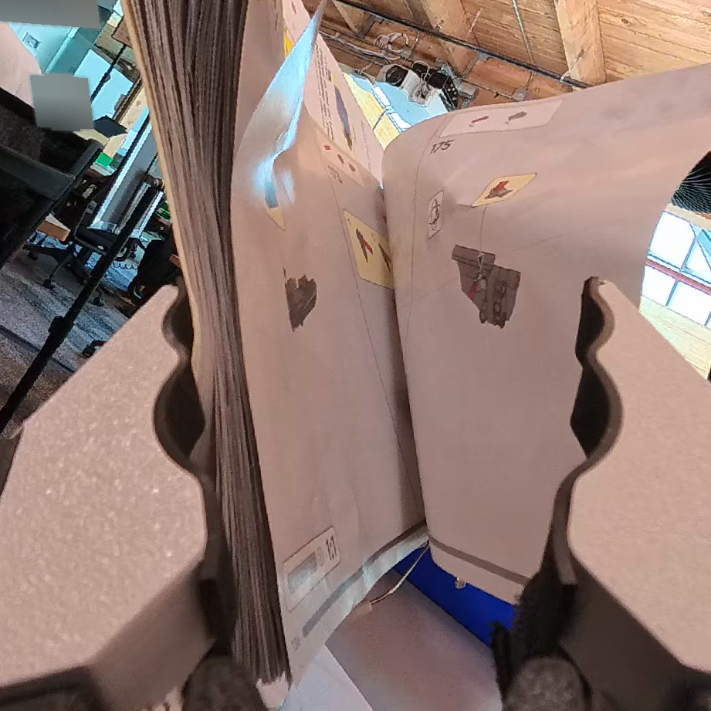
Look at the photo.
A string stretched from pixel <88, 324> to pixel <493, 136> would measure 406.3cm.
Straight-line distance, pixel <297, 321> to pixel <587, 708>: 13.1cm.
The depth gap between pixel <587, 708> and the farther pixel <297, 321> is 11.2cm.
The range from the camera to pixel <343, 177> is 25.4cm.
The actual distance between pixel <343, 177> and pixel <622, 632> is close to 21.9cm.
Measured from the camera, pixel <622, 632> is 6.4cm away.
In camera coordinates, pixel <617, 129> has a depth of 20.0cm.
